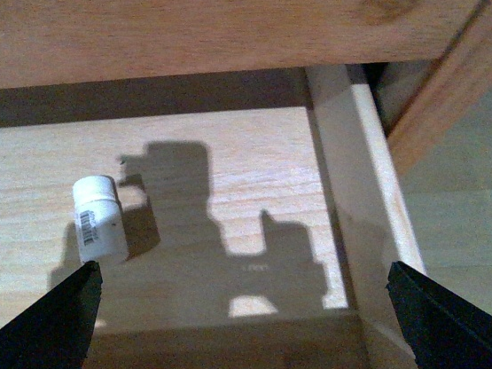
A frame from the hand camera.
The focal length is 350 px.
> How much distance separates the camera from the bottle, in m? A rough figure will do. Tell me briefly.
The distance between the lens and the bottle is 0.22 metres.
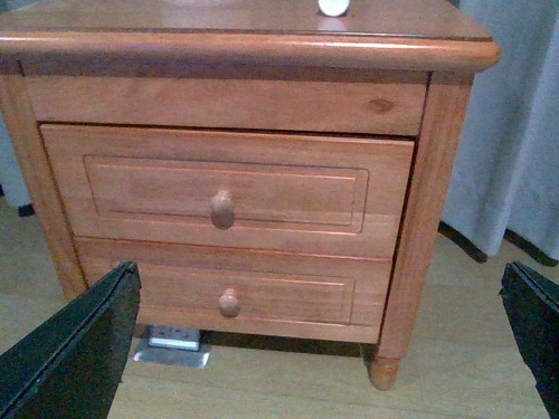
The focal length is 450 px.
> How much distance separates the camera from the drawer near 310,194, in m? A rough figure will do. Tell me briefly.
The distance between the lens and the drawer near 310,194 is 0.46 metres.
